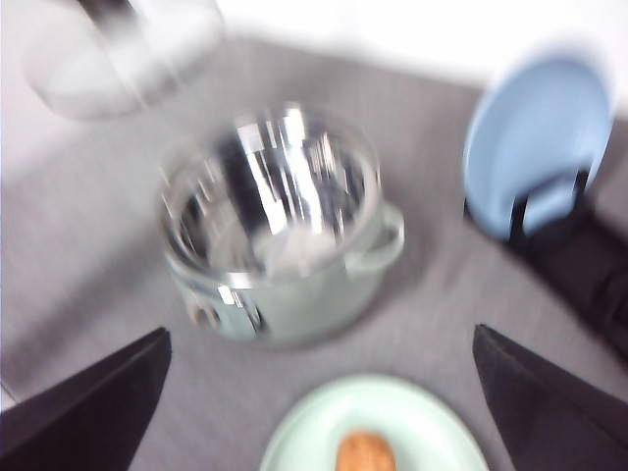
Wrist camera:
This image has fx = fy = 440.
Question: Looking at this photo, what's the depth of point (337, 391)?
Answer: Close to 43.4 centimeters.

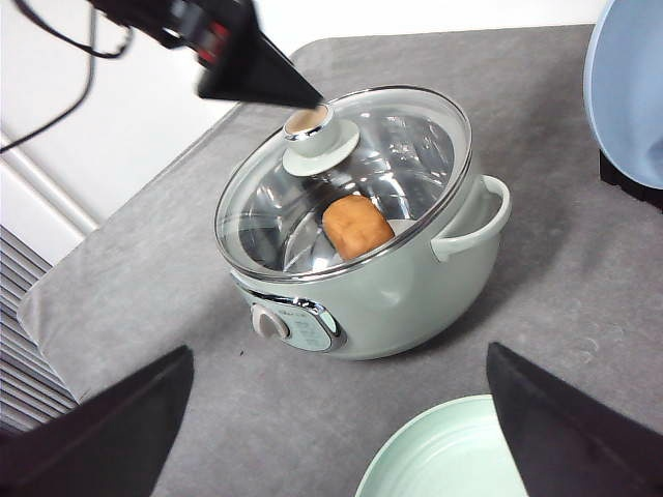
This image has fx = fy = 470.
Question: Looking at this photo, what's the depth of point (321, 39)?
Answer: Close to 100.4 centimeters.

